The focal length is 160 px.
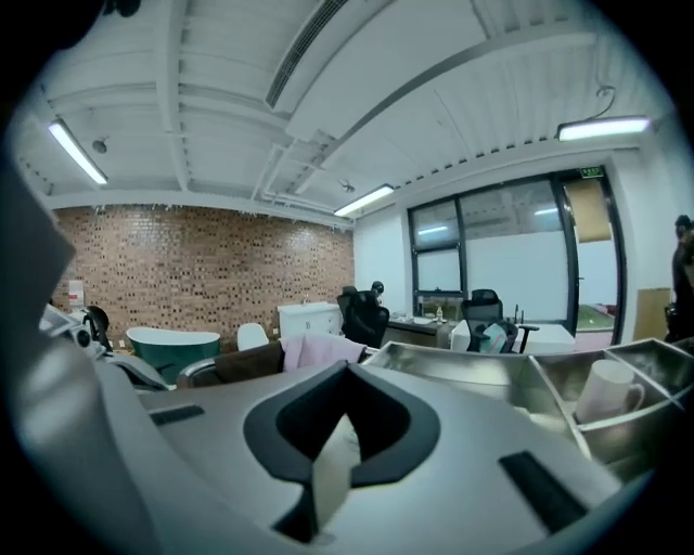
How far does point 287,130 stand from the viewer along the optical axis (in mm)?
1097

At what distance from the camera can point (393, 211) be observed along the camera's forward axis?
9.659ft

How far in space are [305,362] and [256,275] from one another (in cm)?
251.9

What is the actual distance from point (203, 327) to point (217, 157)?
2.507 m

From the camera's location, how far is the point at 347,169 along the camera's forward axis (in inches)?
87.74

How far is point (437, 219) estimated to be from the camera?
2.613 metres

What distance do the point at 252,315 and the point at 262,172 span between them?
2201 mm

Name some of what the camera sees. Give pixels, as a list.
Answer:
- thin pale strip (331, 474)

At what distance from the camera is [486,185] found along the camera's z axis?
1922mm

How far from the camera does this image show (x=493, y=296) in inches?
54.72

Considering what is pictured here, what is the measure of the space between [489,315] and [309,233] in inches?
123.28

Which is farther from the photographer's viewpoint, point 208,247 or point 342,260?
point 342,260

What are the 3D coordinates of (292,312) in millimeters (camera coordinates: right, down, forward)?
(-898, 589, 2594)

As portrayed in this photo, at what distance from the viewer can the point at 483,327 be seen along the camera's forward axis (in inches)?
54.55

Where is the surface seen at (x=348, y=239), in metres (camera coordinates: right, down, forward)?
(0.042, -0.879, 3.733)

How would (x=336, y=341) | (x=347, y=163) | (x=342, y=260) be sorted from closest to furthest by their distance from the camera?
(x=336, y=341)
(x=347, y=163)
(x=342, y=260)

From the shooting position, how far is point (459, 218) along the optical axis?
90.32 inches

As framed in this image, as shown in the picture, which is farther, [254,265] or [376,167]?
[254,265]
